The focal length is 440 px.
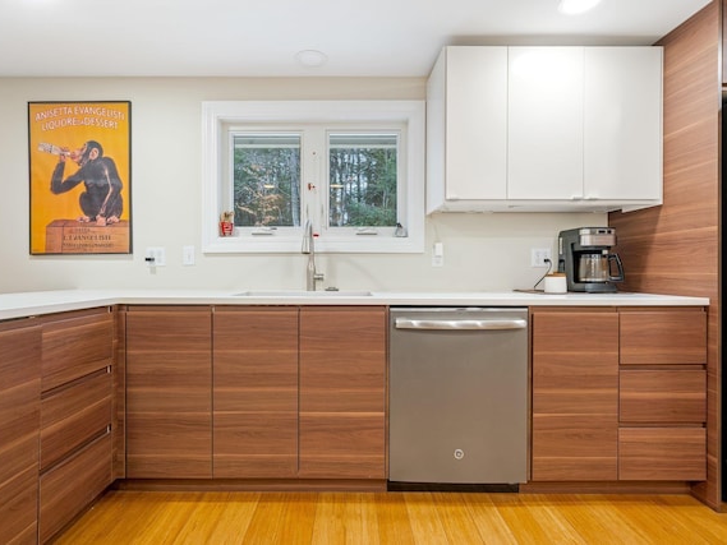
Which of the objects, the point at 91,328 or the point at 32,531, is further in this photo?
the point at 91,328

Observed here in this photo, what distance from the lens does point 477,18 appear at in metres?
2.00

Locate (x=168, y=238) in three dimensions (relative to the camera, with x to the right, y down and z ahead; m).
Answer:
(-1.14, -0.20, 2.61)

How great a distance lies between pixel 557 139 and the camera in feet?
7.06

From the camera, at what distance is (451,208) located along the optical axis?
7.95ft

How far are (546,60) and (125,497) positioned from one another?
2823 mm

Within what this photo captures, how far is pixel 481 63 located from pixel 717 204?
3.97ft

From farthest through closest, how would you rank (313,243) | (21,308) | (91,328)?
(313,243) > (91,328) > (21,308)

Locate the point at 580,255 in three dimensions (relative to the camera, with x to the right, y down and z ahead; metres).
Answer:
(1.15, -0.09, 2.32)

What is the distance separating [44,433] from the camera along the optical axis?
5.00ft

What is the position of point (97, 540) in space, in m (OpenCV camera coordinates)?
(-0.99, 1.00, 1.67)

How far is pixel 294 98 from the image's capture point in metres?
2.60

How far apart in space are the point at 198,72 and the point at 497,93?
1.66 m

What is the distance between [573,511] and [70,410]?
2.05 m

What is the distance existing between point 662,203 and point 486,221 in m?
0.86

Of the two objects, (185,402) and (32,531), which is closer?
(32,531)

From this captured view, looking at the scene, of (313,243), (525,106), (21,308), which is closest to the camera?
(21,308)

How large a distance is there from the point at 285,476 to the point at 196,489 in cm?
44

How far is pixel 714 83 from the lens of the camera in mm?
1839

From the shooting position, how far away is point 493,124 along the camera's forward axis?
215cm

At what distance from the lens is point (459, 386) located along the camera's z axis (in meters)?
1.93

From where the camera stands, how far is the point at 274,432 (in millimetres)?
1960
